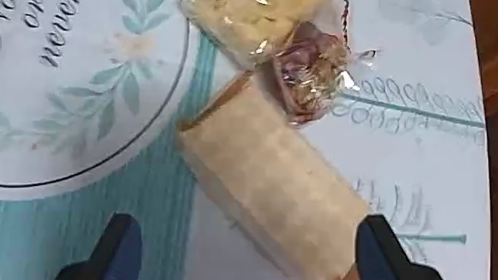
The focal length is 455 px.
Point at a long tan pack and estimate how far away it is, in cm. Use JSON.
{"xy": [272, 188], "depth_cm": 22.7}
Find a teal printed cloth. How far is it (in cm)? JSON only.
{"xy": [8, 233], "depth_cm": 19.6}
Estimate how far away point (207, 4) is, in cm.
25.0
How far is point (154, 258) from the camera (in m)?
0.213
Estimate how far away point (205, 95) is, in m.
0.253
